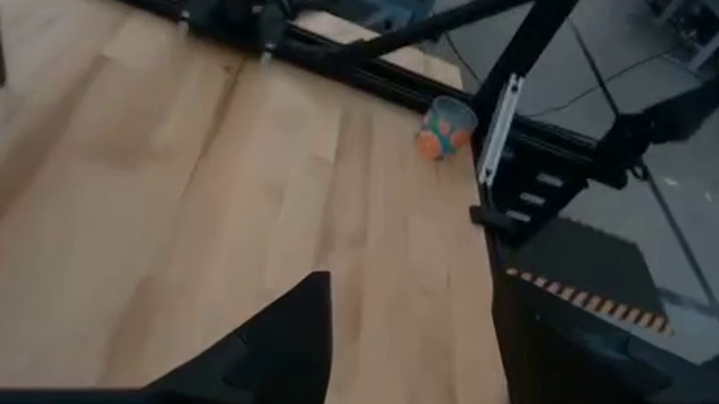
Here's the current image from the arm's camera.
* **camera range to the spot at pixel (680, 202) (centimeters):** 287.6
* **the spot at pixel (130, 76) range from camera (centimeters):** 55.1
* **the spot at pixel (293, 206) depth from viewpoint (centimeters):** 51.1
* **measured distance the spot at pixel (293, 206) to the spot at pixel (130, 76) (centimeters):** 23.6
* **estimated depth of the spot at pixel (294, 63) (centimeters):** 68.5
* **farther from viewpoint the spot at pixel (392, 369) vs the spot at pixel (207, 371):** spot at pixel (392, 369)
